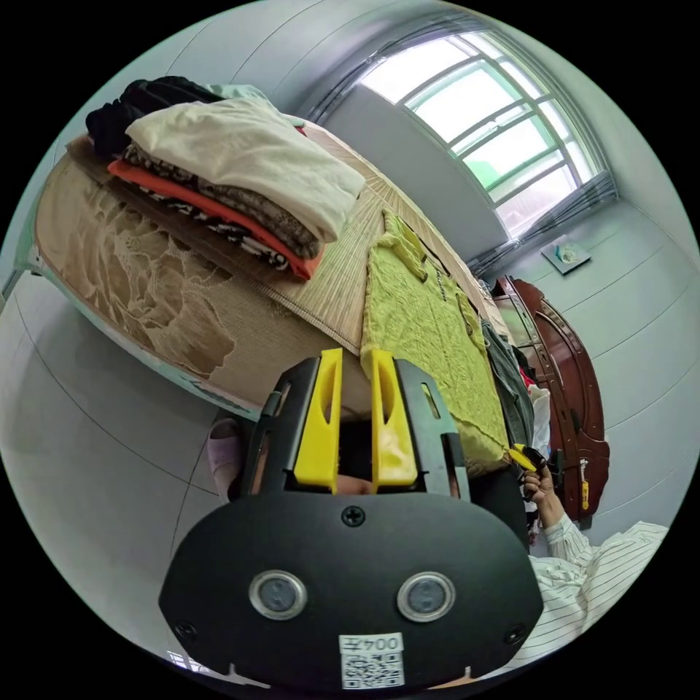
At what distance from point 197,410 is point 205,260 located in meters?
0.655

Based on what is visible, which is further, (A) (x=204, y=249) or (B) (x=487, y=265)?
(B) (x=487, y=265)

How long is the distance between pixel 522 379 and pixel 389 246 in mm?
787

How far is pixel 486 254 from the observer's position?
219.0 centimetres

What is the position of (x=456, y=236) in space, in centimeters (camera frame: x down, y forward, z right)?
(-149.6, 213.7, 130.3)

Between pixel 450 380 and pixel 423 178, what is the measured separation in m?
2.481

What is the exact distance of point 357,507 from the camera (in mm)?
48

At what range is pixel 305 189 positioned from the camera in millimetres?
179

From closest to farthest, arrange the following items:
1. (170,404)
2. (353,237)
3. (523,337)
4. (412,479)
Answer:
(412,479)
(353,237)
(170,404)
(523,337)

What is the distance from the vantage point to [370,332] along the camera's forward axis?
0.873ft

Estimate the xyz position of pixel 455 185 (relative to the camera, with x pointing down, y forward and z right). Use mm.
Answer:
(-1938, 1685, 1176)

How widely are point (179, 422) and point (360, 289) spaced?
72.6cm

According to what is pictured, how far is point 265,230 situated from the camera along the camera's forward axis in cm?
18.9

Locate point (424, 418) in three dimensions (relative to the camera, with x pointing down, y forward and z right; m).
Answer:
(0.026, 0.080, 0.030)

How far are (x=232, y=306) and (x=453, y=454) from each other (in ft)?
0.749

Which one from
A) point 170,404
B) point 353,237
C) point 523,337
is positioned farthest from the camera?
point 523,337

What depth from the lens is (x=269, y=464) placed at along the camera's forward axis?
63 mm

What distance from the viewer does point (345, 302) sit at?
0.915ft

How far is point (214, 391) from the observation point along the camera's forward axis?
0.278m

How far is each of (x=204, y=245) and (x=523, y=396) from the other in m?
1.064

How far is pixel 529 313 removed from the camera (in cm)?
157.5

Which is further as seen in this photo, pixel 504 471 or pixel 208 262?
pixel 504 471

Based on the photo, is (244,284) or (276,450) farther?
(244,284)
